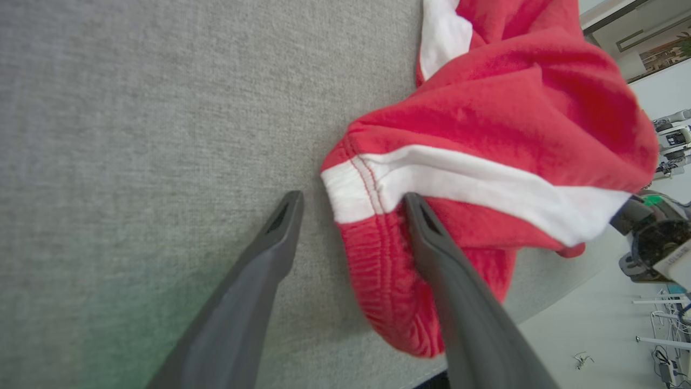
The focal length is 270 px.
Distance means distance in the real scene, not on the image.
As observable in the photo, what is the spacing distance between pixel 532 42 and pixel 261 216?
0.472 feet

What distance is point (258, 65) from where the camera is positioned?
0.098m

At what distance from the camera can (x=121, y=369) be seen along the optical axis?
0.221 ft

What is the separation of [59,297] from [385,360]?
115 mm

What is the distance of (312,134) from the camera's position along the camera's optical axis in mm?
106

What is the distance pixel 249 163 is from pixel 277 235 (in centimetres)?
2.8

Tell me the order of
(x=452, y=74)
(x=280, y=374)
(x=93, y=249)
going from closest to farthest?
(x=93, y=249) < (x=280, y=374) < (x=452, y=74)

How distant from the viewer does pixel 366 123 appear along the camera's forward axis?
0.099 m

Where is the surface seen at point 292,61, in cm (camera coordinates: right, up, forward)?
(-2.1, 5.0, 10.6)

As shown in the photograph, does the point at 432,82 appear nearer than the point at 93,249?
No

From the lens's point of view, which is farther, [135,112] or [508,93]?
[508,93]

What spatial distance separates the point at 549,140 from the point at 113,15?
15.5 centimetres

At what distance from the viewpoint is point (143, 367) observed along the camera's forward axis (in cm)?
7.0

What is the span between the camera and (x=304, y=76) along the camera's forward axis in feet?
0.355

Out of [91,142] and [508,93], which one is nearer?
[91,142]

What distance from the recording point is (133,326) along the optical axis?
7.0 centimetres

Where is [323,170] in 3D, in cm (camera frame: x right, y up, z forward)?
(-0.8, 0.5, 9.6)

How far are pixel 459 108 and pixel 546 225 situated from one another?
50 millimetres

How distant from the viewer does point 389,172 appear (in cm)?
9.2

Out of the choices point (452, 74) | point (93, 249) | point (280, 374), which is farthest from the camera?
point (452, 74)

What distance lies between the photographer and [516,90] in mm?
102

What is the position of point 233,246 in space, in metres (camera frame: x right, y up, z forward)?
(-0.037, -0.020, 0.086)

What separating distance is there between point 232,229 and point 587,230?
129 millimetres
